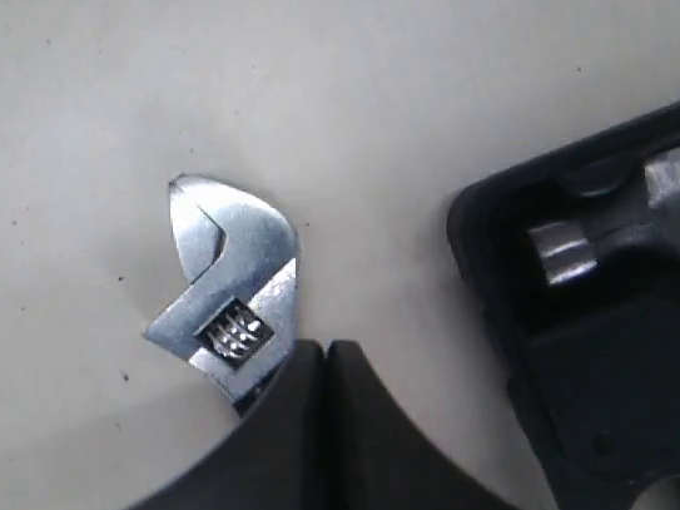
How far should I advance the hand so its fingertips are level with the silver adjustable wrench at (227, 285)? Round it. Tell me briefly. The axial distance from the jaws to the silver adjustable wrench at (227, 285) is 6 cm.
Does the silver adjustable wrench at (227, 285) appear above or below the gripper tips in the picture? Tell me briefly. The silver adjustable wrench at (227, 285) appears above the gripper tips in the picture.
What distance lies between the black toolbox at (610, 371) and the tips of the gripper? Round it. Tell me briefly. The black toolbox at (610, 371) is located 8 cm from the end effector's fingertips.
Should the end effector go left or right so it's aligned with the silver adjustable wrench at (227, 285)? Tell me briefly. Relative to the end effector, the silver adjustable wrench at (227, 285) falls on the left.
